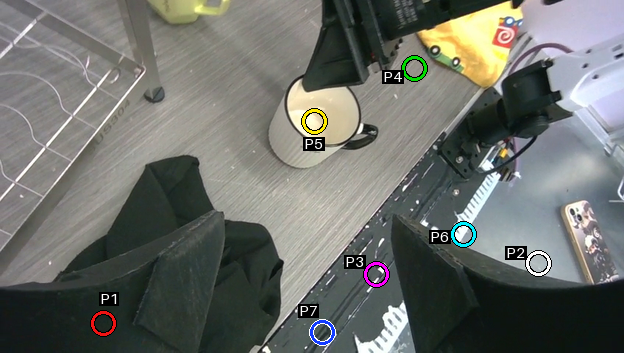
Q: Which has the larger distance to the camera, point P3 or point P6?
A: point P6
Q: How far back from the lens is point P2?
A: 20.5 in
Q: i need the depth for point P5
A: 15.8 in
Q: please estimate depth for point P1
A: 2.4 in
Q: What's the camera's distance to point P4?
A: 21.2 in
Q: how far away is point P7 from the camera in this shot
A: 14.9 in
